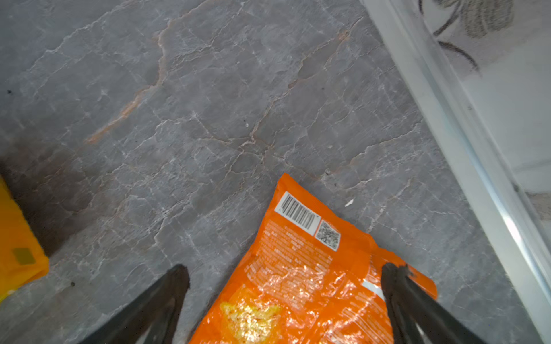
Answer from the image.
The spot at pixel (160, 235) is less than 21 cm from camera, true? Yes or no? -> Yes
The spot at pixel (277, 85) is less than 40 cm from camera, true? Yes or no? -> Yes
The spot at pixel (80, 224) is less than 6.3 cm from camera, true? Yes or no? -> No
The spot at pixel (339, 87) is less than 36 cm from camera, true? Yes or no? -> Yes
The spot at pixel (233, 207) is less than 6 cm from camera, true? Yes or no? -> No
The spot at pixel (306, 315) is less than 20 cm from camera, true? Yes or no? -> Yes
